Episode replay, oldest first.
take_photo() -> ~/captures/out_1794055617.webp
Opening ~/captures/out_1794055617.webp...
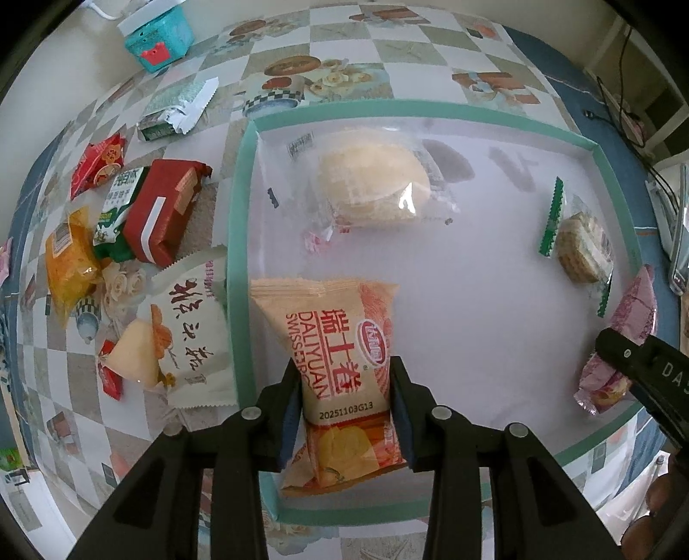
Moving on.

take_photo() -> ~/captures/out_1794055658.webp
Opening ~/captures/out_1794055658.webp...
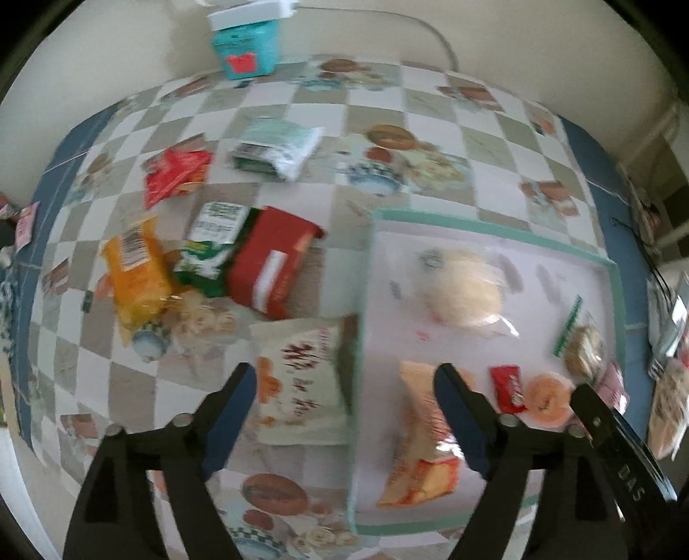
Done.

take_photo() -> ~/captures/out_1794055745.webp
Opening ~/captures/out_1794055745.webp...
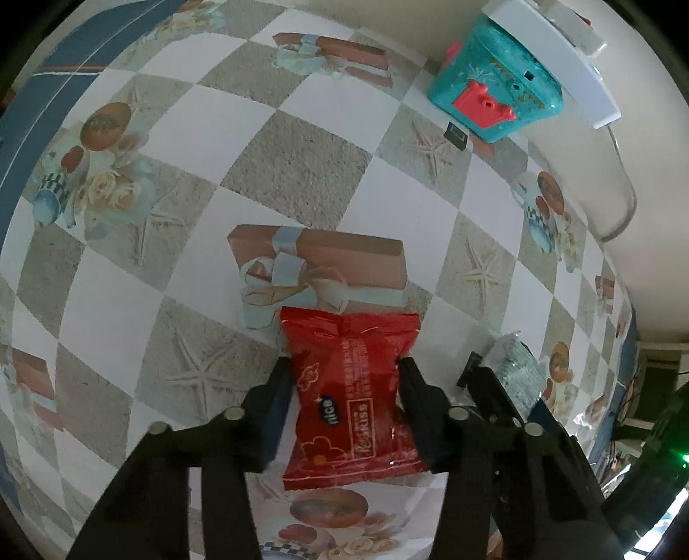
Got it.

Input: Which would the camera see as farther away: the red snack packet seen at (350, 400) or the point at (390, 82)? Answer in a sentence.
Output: My answer is the point at (390, 82).
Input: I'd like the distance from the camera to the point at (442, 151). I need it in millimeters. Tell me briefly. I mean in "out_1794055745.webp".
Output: 158 millimetres or so.
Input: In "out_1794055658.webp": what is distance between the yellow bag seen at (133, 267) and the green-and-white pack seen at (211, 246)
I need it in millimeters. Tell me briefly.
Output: Somewhere around 68 millimetres.
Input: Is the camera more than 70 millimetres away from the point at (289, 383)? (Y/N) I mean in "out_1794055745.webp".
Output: Y
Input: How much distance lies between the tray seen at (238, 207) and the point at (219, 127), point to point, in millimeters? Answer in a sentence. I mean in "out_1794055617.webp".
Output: It comes to 110 millimetres.
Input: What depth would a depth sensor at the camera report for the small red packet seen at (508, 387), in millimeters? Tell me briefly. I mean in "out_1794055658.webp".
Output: Around 167 millimetres.
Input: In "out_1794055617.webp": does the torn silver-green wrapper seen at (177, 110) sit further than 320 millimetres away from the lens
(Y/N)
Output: N
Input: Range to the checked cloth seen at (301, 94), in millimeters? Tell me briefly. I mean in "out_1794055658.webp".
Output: Depth: 250 millimetres.
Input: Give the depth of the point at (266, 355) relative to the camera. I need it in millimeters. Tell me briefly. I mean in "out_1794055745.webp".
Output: 124 millimetres or so.
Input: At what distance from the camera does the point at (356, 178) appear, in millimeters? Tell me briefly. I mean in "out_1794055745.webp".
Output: About 139 millimetres.
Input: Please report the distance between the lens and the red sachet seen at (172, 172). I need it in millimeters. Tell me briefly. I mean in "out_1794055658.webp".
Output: 172 millimetres.
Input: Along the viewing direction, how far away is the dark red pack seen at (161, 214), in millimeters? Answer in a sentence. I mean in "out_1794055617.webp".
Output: I'd say 131 millimetres.
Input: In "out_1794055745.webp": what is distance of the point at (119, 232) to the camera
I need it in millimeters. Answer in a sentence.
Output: I'd estimate 102 millimetres.
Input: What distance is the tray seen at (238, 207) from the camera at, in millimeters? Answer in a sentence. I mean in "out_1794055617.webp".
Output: The tray seen at (238, 207) sits about 126 millimetres away.
